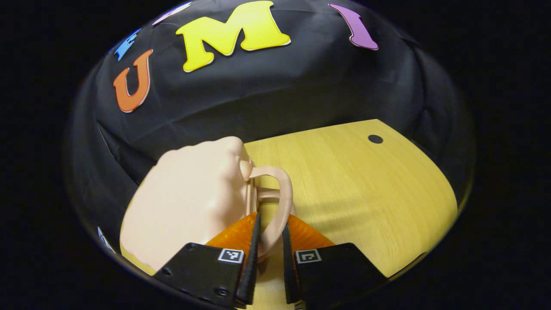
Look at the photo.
Query: How distant is the spot at 182,162 from the spot at 255,229?
a: 83 millimetres b: 146 millimetres
Result: b
Query: How distant is the spot at 163,125 from the spot at 300,147?
a: 990 millimetres b: 487 millimetres
Result: b
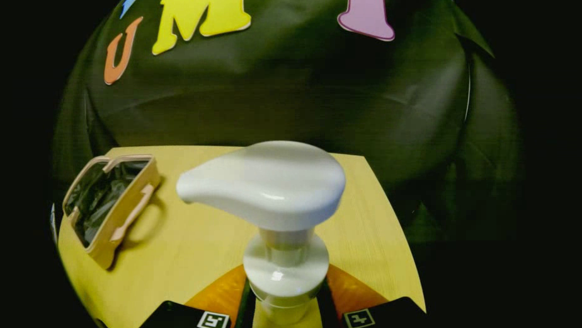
Query: How distant is the spot at 237,106 from the spot at 191,321?
a: 591 millimetres b: 1251 millimetres c: 5613 millimetres d: 2650 millimetres
Result: a
Query: How distant is the spot at 233,245 from the spot at 244,48?
a: 530 millimetres b: 1131 millimetres
Result: a
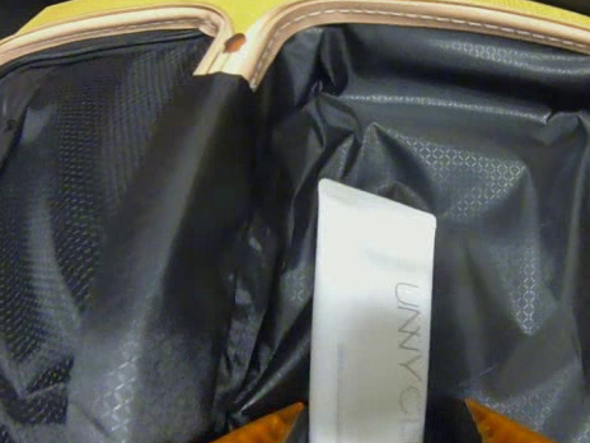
Query: How distant is the spot at 496,12 from the spot at 524,38?
a: 22 millimetres b: 34 millimetres
Result: a
Query: How distant is the spot at 341,400 from the spot at 514,159?
a: 152 millimetres b: 246 millimetres
Result: a
